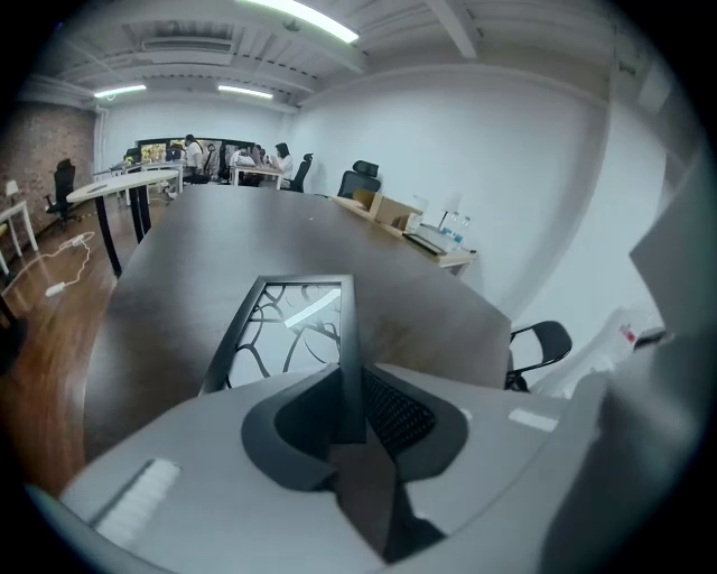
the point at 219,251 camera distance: 0.215 m.
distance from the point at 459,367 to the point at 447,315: 0.117 m.
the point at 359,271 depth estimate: 0.311 m.
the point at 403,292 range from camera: 0.310 m.
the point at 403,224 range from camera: 0.831 m.
